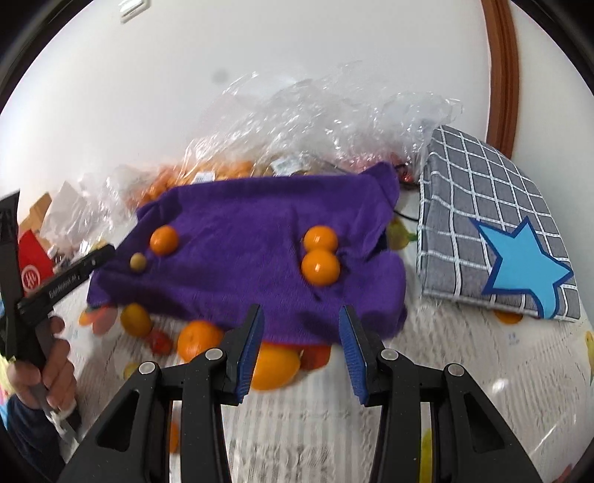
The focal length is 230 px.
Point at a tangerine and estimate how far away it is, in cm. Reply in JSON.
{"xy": [320, 267], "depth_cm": 19.1}
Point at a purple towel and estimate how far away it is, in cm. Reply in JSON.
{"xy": [240, 252], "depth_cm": 25.1}
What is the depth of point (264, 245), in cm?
25.4
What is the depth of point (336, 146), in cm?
33.2
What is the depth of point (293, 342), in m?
0.165
